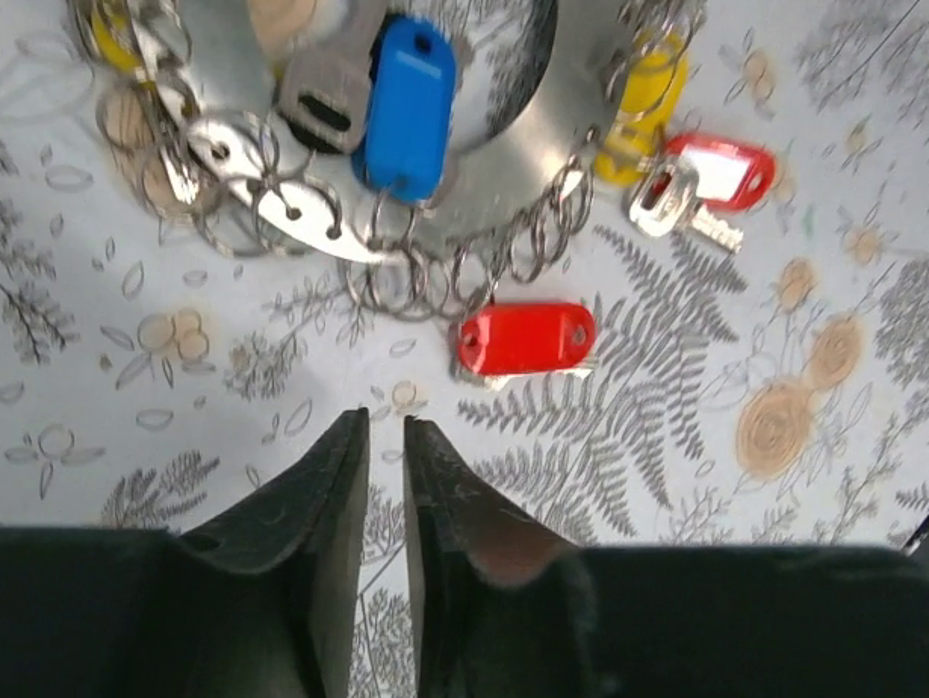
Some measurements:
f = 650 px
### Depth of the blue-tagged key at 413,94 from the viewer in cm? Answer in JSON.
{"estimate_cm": 16.7}

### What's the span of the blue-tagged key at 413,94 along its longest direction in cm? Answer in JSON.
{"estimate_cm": 4.7}

